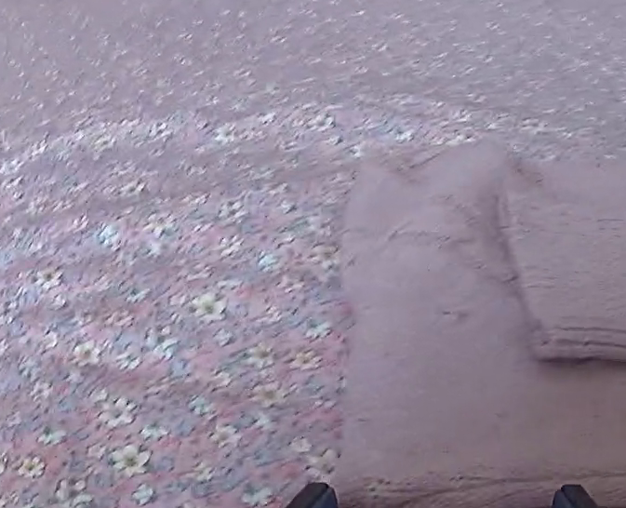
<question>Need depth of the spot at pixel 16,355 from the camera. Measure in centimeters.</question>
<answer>I'd estimate 24 centimeters.</answer>
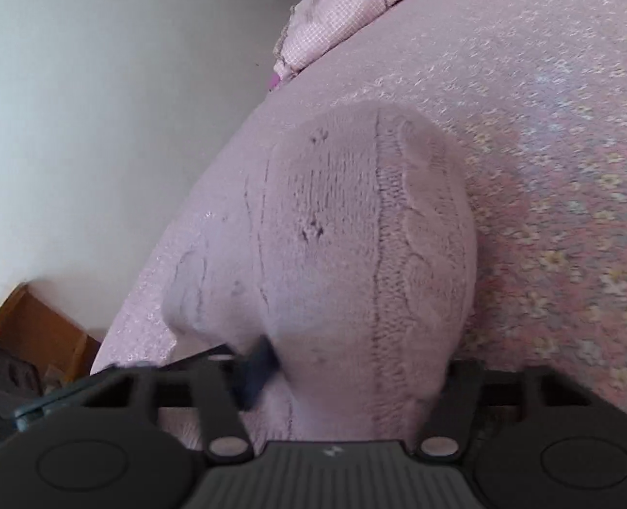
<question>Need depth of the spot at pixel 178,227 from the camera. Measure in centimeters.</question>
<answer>I'd estimate 79 centimeters.</answer>
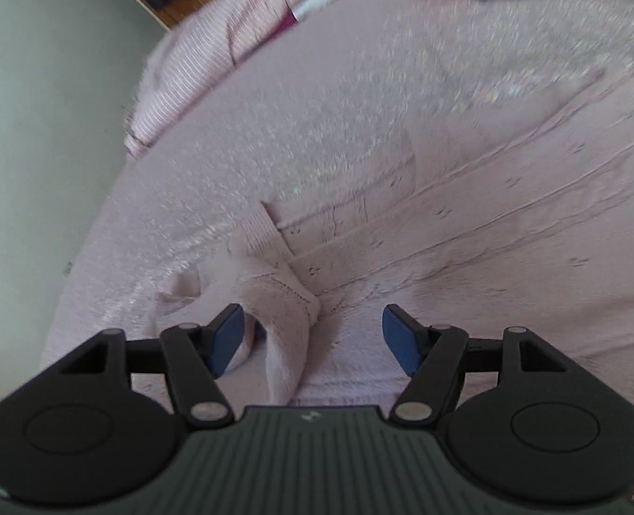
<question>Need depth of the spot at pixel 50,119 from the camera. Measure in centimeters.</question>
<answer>I'd estimate 156 centimeters.</answer>
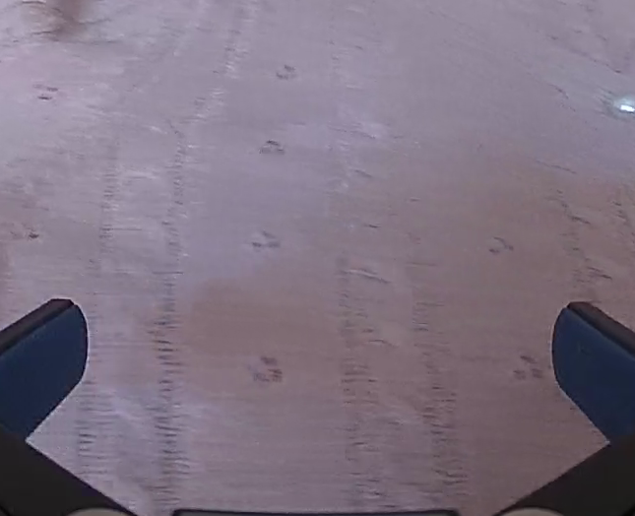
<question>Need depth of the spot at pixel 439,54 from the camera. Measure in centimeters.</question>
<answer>I'd estimate 31 centimeters.</answer>
